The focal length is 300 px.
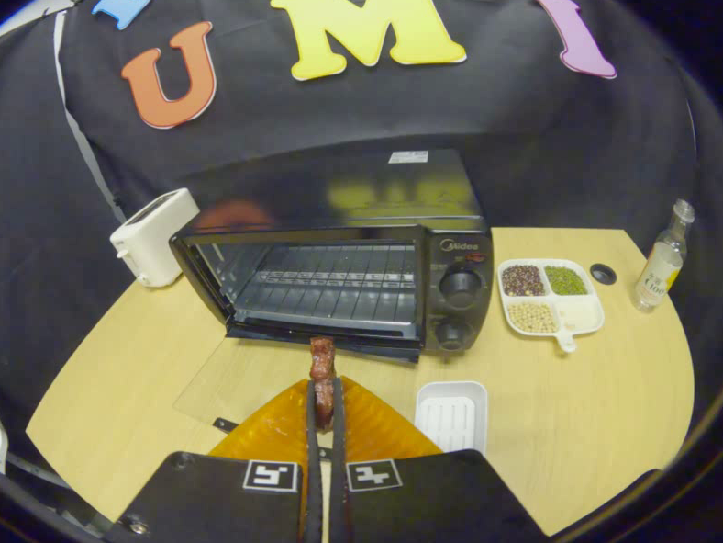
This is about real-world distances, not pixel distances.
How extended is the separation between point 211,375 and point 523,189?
706 millimetres

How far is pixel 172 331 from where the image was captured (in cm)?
44.1

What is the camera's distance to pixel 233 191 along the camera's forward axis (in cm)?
38.5

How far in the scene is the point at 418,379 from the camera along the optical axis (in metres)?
0.327

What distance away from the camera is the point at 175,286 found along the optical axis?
21.56 inches

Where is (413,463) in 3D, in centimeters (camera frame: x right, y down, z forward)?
(1.7, 6.3, 6.9)

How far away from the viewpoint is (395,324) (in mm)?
350

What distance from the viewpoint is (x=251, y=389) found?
0.340 metres

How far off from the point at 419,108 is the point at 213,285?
1.670 ft

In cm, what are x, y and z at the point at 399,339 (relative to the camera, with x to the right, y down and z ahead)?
(4.6, 9.1, 34.3)

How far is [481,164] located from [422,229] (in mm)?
426

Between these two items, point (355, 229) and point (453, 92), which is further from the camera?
point (453, 92)

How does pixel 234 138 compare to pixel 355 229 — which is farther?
pixel 234 138

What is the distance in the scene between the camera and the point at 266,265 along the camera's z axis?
1.499ft

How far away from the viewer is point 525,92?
42.0cm

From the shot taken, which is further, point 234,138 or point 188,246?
point 234,138

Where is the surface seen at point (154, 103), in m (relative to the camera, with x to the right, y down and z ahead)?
(-0.503, -0.495, 0.504)

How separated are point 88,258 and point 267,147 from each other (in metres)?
0.723

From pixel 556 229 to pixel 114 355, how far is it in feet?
2.999

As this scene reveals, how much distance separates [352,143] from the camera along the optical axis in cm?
56.3

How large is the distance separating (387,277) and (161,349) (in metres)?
0.394

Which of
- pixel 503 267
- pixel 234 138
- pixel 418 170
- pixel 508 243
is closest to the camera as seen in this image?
pixel 418 170

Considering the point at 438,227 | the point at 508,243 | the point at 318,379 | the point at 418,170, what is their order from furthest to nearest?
the point at 508,243
the point at 418,170
the point at 438,227
the point at 318,379
